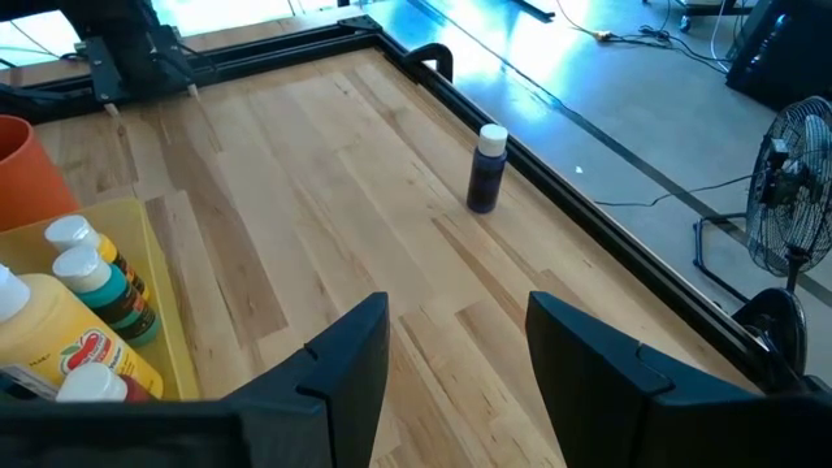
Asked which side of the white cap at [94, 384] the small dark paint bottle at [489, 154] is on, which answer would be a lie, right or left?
left
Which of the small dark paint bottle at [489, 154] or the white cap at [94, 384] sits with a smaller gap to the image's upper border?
the small dark paint bottle
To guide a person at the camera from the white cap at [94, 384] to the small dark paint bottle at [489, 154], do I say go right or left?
right
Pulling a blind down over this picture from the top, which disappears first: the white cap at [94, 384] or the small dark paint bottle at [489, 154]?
the small dark paint bottle
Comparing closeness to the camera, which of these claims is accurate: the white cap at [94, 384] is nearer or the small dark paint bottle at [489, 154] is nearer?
the white cap is nearer
